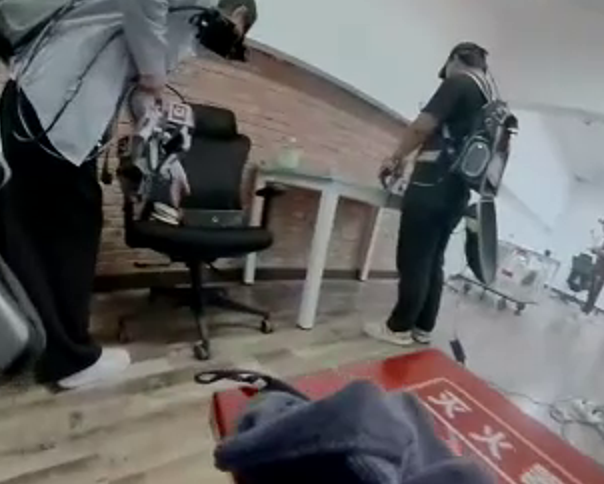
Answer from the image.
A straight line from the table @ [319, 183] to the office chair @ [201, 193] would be 0.58 m long.
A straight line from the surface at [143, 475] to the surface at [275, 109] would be 2.01 m long.
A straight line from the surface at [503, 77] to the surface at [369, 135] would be 1.86 m long.
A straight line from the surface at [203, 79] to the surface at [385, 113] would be 1.42 m long.
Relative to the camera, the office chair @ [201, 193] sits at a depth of 1.57 m.
